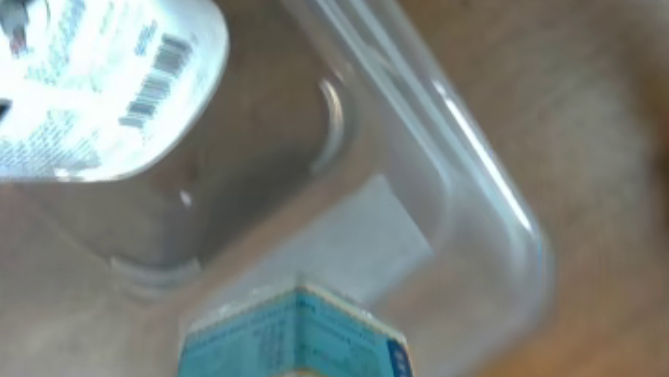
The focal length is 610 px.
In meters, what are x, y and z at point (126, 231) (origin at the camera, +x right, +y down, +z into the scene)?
(-0.075, 0.016, 0.215)

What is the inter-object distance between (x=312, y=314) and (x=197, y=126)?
12.8 centimetres

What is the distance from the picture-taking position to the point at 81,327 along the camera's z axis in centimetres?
22.7

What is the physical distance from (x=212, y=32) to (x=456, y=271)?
0.454 feet

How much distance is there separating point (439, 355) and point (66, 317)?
0.156m

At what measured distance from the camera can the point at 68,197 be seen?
206 millimetres

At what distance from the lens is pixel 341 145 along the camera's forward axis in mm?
217

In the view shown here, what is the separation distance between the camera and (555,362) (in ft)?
0.920

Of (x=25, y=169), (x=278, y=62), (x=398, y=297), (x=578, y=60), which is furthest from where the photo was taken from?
(x=398, y=297)

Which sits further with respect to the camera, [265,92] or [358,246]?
[358,246]

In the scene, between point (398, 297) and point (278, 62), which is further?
point (398, 297)

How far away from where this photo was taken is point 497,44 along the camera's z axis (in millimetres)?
215

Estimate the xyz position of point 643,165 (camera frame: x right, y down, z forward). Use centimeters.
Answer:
(12.1, -0.8, 24.6)

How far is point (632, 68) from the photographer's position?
0.747 feet

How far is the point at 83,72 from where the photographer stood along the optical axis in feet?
0.410

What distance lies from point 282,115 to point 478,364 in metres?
0.147

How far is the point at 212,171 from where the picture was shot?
0.696ft

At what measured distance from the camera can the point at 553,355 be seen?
0.278m

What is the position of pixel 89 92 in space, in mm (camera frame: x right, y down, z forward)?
(-53, -20, 130)

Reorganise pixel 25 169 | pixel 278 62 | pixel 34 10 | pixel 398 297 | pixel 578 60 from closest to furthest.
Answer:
pixel 34 10 → pixel 25 169 → pixel 278 62 → pixel 578 60 → pixel 398 297

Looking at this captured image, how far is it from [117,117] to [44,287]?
10.8cm

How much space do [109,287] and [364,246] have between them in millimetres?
98

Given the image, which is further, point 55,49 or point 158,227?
point 158,227
